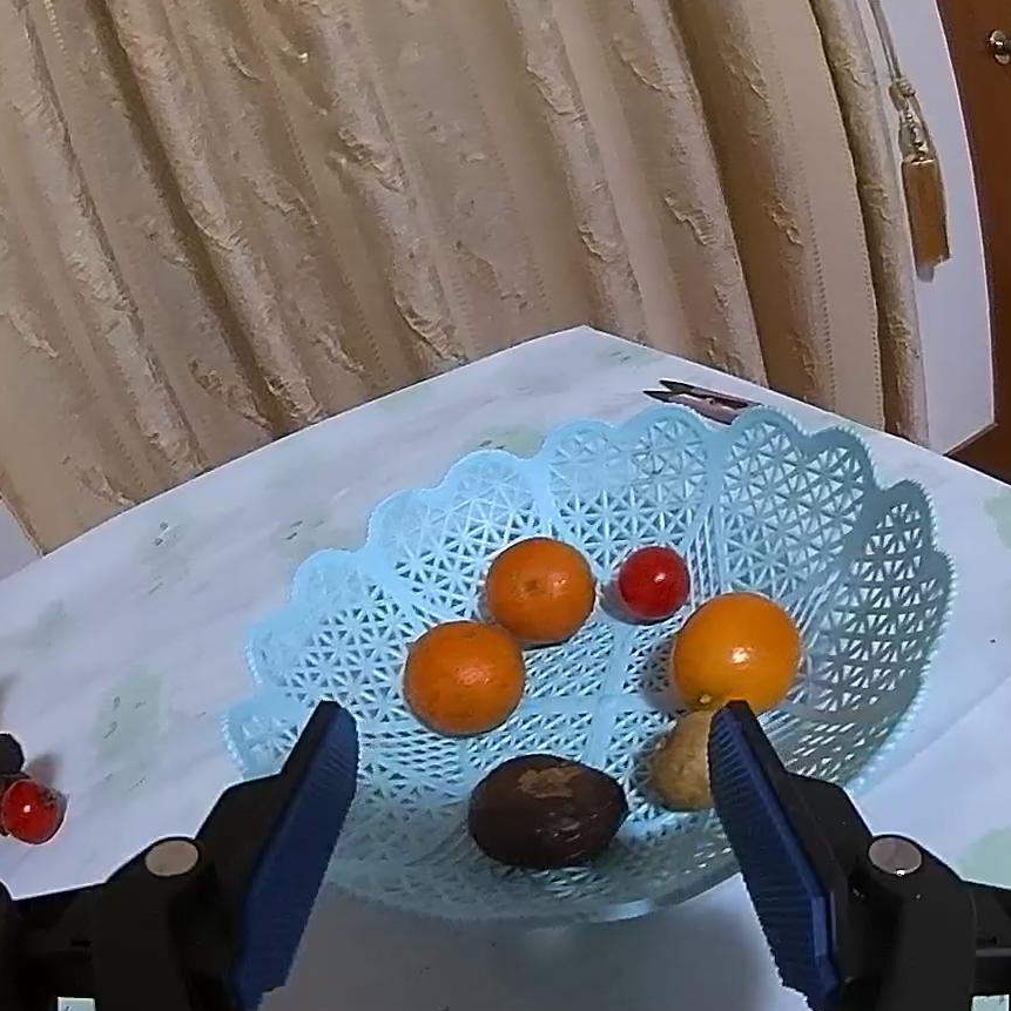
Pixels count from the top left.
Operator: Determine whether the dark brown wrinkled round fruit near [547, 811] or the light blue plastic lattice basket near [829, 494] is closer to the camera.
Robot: the dark brown wrinkled round fruit
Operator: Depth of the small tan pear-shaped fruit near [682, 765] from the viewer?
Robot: 17.4 cm
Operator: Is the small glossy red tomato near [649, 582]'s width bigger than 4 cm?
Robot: no
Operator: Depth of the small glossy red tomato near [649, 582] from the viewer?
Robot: 24.8 cm
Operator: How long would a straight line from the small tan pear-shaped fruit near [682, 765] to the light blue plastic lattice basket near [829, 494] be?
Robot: 10.7 cm
